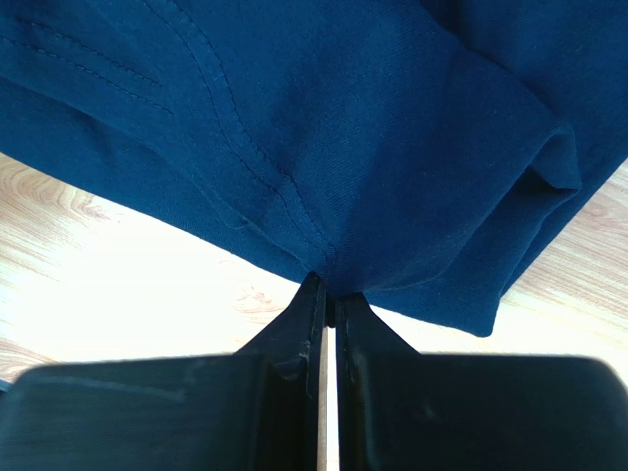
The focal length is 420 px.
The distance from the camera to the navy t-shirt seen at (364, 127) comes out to 12.7 cm.
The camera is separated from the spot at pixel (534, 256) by 14.9 cm.
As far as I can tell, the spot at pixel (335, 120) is 12.8 cm from the camera.
